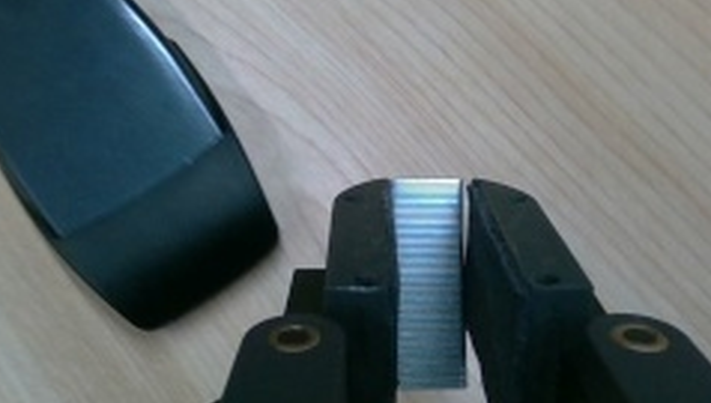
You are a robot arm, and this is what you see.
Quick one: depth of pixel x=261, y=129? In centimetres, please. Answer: Looks like 17.0 centimetres.
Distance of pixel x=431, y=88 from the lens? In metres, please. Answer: 0.175 metres from the camera.
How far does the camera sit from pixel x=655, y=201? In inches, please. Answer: It's roughly 6.5 inches from the lens.
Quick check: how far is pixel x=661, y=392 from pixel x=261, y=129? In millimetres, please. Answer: approx 127 millimetres
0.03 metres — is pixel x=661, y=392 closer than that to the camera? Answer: No.
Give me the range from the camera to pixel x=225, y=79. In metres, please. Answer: Maybe 0.175 metres.
